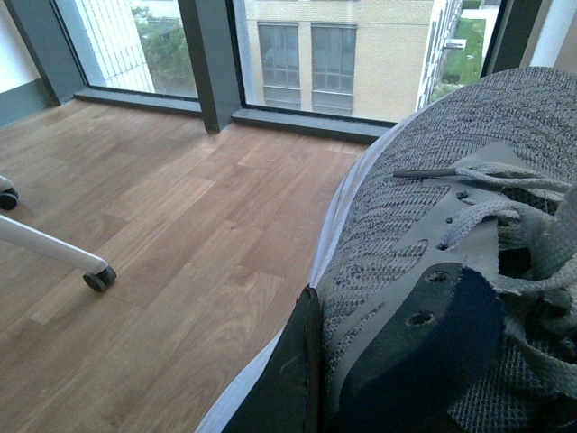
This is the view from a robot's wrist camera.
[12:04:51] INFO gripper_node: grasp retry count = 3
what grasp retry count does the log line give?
3 retries
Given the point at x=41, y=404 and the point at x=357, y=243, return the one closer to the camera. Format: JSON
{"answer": "point at x=357, y=243"}
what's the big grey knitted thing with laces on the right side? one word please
shoe
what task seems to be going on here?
picking up or holding a shoe
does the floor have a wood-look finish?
yes, it does
